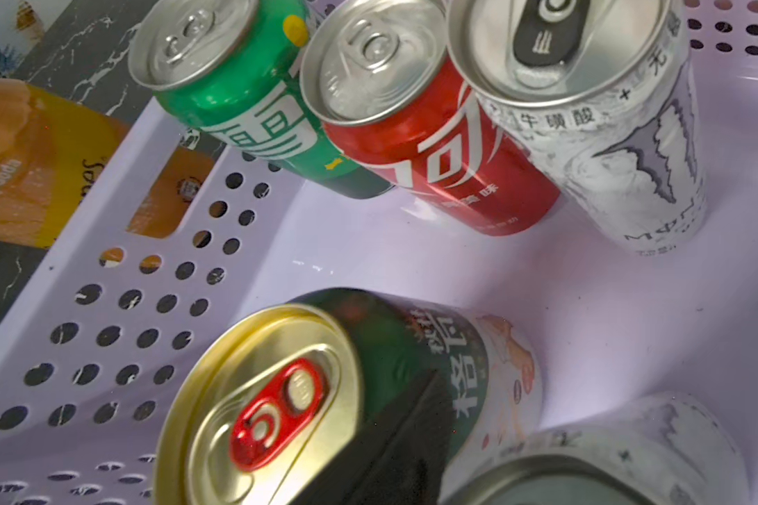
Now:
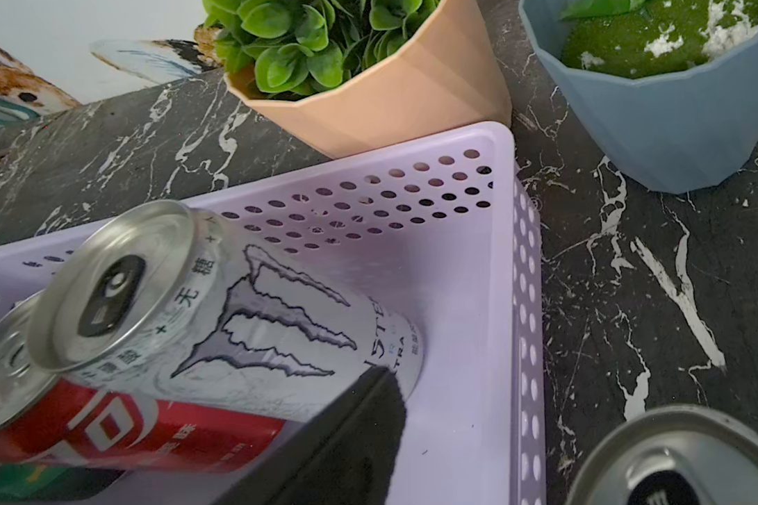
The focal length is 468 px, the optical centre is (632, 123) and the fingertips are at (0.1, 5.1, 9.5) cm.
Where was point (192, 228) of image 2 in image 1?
out of view
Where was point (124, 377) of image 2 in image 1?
[560, 138]
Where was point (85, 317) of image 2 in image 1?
[520, 36]
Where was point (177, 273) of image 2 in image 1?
[652, 23]
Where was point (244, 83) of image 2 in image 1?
out of view
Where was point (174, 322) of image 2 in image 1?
[638, 90]
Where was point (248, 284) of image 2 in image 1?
[686, 69]
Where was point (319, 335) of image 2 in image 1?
[690, 156]
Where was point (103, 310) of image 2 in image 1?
[545, 37]
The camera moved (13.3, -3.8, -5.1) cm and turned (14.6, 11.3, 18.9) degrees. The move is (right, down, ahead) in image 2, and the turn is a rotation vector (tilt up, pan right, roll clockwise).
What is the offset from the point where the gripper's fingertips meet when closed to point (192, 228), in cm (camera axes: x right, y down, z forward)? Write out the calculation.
Same point in image 1: out of view, so can't triangulate
Estimated depth ~ 16.4 cm
Right of the camera ~ -15.4 cm
Down from the camera ~ 3.4 cm
Offset = (right, down, depth) - fingertips = (-15.4, 3.4, 16.4) - (0.1, 5.1, 9.5) = (-15.5, -1.7, 6.9) cm
Between the fingers? no
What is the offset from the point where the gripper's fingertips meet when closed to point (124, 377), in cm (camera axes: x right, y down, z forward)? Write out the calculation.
Same point in image 1: (560, 138)
Lens distortion: small
With the camera's turn undone = (560, 138) rotated by (-14.6, -11.3, -18.9) degrees = (487, 305)
Parallax in x = 487 - 124 = 363 px
Pixels from centre = 487 - 632 = -145 px
Depth = (focal length * move right - pixels from centre * move ahead) / parallax = (468 * 13.3 - (-145) * (-5.1)) / 363 = (6224.4 - 739.5) / 363 = 5484.9 / 363 = 15.1 cm
Right of the camera ~ -16.4 cm
Down from the camera ~ 7.7 cm
Offset = (right, down, depth) - fingertips = (-16.4, 7.7, 15.1) - (0.1, 5.1, 9.5) = (-16.5, 2.6, 5.6) cm
Between the fingers? no
